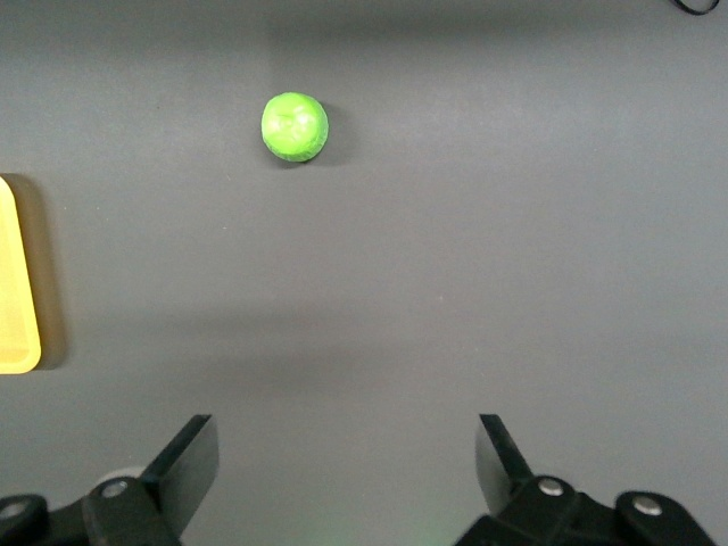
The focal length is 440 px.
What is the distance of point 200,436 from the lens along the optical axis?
13.6 centimetres

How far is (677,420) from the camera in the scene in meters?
0.602

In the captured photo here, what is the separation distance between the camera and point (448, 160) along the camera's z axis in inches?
21.15

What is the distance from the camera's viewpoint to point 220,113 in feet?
1.745

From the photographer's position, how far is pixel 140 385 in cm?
60.7

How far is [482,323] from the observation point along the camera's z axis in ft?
1.898

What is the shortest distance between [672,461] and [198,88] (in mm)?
805

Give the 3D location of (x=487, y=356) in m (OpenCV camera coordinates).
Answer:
(0.161, 0.109, 0.588)

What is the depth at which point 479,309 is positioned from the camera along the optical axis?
1.886 ft

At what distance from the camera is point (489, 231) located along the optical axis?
0.554m

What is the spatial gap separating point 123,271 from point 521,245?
517mm

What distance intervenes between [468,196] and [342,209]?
156 mm

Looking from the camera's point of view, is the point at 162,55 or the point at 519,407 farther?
the point at 519,407

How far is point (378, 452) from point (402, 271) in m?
0.262

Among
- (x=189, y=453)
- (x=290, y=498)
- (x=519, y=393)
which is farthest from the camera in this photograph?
(x=290, y=498)

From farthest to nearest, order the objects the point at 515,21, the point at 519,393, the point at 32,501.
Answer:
the point at 519,393
the point at 515,21
the point at 32,501

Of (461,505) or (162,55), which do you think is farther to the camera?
(461,505)

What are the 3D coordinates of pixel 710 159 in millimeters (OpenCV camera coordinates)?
(418, -140, 531)

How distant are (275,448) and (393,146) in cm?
44.3

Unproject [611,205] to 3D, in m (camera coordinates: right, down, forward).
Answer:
(0.304, -0.086, 0.544)

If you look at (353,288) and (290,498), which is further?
(290,498)

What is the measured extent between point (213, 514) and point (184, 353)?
0.837ft

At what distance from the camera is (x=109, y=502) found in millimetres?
100
